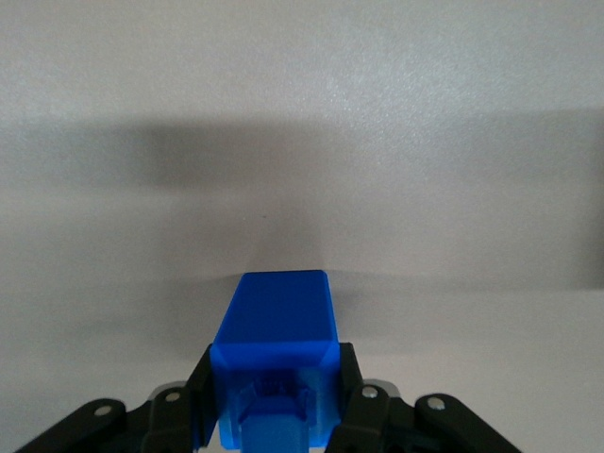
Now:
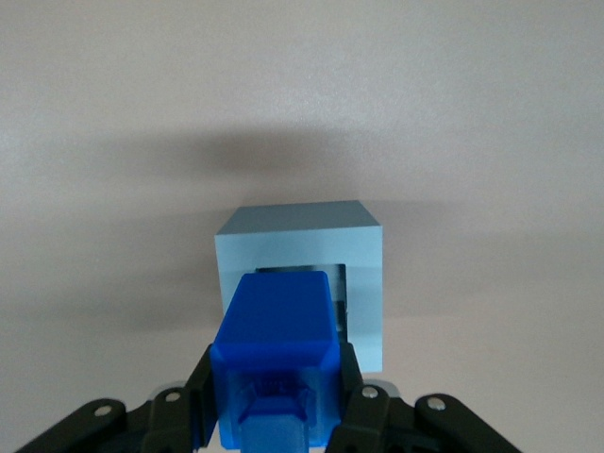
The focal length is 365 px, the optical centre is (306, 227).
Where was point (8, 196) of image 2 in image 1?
[315, 69]
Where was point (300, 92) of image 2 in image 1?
out of view
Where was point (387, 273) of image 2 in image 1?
out of view
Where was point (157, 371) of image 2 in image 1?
[466, 353]
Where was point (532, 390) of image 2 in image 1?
out of view
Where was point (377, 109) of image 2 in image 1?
out of view
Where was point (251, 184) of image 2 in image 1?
out of view
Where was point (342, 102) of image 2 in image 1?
out of view
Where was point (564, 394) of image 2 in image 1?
out of view
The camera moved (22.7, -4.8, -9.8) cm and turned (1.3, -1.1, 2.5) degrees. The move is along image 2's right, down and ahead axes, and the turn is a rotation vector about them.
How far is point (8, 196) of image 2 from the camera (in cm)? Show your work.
Same point in image 1: (315, 69)
Lens distortion: small
With the camera's turn undone = (315, 69) rotated by (-1.3, 1.1, -2.5) degrees = (315, 78)
Parallax in x = 315 - 8 = 307 px
Pixels from centre = 315 - 306 = 9 px
Depth = (focal length × move right - pixels from centre × move ahead) / parallax = (365 × 22.7 - 9 × (-9.8)) / 307 = (8285.5 - (-88.2)) / 307 = 8373.7 / 307 = 27.3 cm
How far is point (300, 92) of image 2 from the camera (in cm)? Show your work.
Same point in image 1: out of view, so can't triangulate
Depth ≈ 25.6 cm
